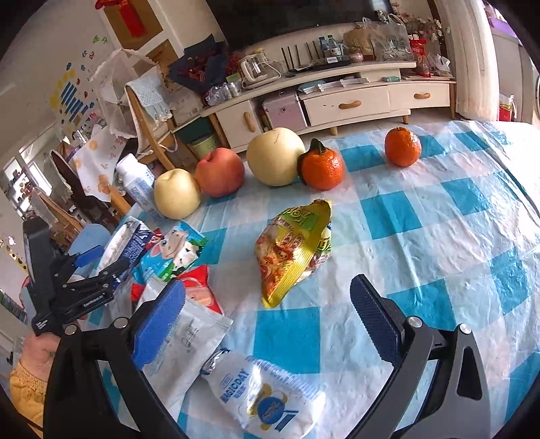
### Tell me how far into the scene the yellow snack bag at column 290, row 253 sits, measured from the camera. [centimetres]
16.3cm.

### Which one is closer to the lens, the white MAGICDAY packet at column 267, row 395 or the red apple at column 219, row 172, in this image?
The white MAGICDAY packet.

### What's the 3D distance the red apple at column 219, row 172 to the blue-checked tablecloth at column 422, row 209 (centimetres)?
26.4cm.

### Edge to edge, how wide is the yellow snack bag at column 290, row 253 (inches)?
3.0in.

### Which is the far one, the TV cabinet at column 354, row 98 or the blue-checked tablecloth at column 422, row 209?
The TV cabinet.

